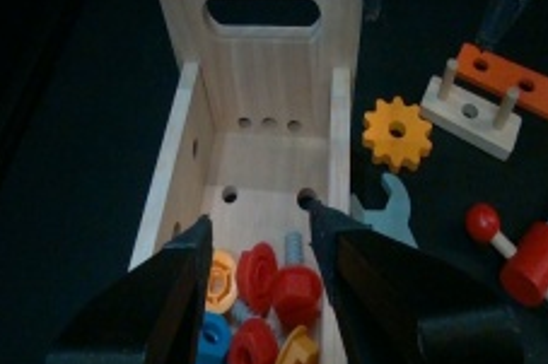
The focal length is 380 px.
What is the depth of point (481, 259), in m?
0.262
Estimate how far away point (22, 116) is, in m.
0.373
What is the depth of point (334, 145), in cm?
22.7
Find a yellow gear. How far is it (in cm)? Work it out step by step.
Location: (397, 136)
Edge pixels: (363, 134), (428, 134)
Span in the image = 428 - 363 = 65 px
Real span ≈ 5.1 cm
Distance from the camera = focal length · real span / span in the image = 380 · 5.1 / 65 = 29.8 cm
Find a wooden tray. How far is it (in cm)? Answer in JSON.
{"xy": [259, 121], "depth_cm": 30.4}
